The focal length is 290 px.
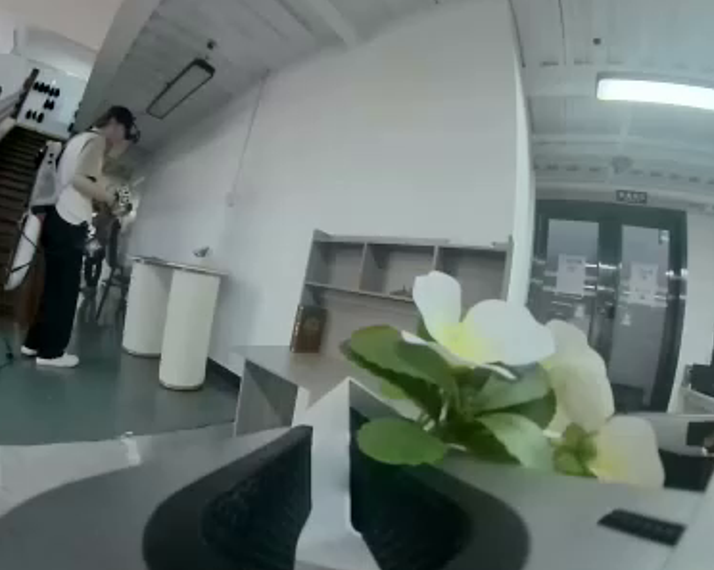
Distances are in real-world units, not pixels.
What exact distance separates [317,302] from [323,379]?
1.734ft

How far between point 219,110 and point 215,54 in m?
0.727

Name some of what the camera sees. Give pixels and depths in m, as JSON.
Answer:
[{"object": "flowers", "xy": [498, 375], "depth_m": 0.100}]

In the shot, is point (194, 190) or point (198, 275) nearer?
point (198, 275)

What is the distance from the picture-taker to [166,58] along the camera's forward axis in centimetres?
192.8

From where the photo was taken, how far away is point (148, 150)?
3829 millimetres

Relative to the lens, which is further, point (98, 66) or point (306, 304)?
point (98, 66)

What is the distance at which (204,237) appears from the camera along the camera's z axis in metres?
2.300

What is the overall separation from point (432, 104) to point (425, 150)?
0.882 feet

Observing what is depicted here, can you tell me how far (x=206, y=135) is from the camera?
106.10 inches

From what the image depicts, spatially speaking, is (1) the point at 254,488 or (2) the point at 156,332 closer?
(1) the point at 254,488

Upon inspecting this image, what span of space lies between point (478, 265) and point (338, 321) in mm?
684

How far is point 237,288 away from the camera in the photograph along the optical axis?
1911 mm

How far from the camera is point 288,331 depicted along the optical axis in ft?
5.167

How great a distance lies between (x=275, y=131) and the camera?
196.5 cm

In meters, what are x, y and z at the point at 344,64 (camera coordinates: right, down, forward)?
(-0.054, -1.494, 1.692)

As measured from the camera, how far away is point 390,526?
0.076 meters

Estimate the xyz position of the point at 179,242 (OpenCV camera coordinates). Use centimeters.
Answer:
(-177.8, -43.7, 258.4)
